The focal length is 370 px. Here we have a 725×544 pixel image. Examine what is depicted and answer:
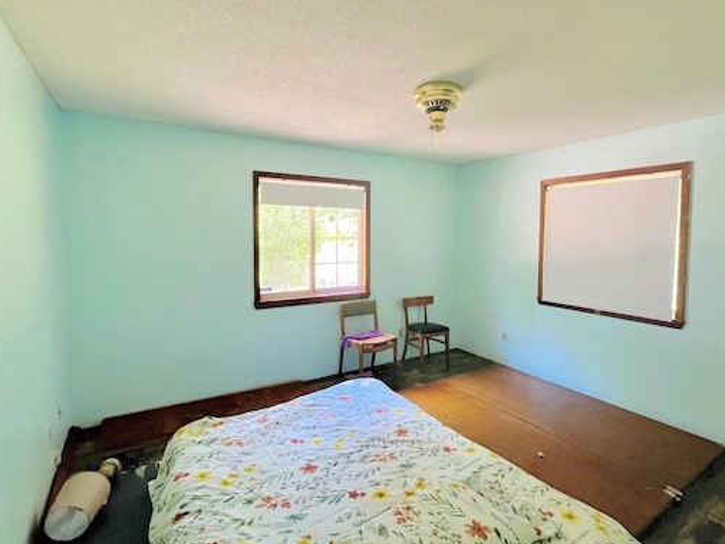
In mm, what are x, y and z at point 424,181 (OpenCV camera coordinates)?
(800, -1171, 4672)

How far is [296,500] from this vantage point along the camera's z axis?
1597 millimetres

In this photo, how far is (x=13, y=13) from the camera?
1.56 metres

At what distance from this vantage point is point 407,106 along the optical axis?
2.55 meters

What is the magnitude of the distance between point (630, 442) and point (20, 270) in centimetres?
399

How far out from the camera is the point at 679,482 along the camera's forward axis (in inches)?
92.0

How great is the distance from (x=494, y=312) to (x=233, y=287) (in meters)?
3.04

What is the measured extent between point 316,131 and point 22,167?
78.6 inches

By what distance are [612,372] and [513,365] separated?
3.74 feet

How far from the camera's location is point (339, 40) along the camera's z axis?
65.5 inches

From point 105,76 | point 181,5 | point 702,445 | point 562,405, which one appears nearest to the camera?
point 181,5

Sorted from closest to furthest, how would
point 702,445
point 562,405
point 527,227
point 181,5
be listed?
1. point 181,5
2. point 702,445
3. point 562,405
4. point 527,227

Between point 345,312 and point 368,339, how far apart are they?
398 mm

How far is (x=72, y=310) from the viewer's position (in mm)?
3035

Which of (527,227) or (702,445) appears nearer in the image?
(702,445)

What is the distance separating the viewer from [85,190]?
2.99 metres

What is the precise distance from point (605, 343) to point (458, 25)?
320 cm

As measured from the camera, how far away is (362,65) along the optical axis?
191 centimetres

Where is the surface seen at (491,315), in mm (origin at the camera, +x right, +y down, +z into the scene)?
(1629, 521, 4636)

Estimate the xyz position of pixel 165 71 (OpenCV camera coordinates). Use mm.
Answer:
(-1082, -1120, 2064)

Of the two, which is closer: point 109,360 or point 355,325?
point 109,360

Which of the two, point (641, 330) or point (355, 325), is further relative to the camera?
point (355, 325)

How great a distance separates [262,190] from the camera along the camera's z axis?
12.0 feet
